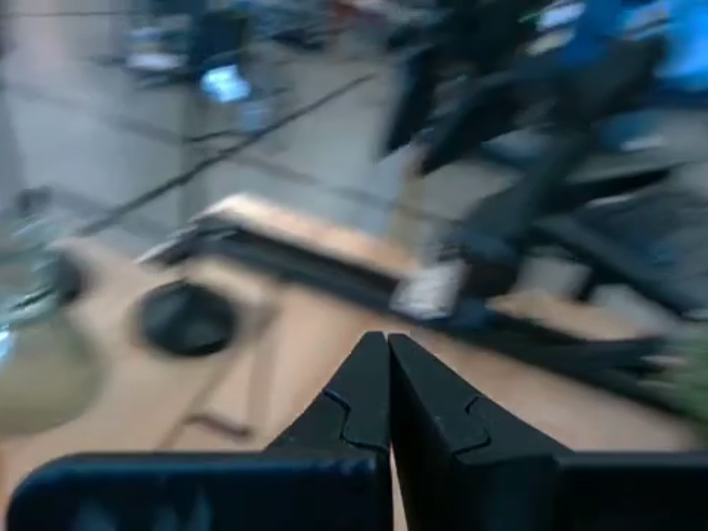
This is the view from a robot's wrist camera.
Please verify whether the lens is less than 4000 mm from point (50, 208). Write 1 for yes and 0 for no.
1

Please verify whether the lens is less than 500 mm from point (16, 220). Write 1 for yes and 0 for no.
1

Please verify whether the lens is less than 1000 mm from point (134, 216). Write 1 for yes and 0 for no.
0

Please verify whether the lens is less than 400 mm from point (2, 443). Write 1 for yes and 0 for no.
1

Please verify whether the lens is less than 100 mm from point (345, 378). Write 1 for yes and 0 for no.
1

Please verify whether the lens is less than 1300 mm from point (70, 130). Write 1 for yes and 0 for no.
0

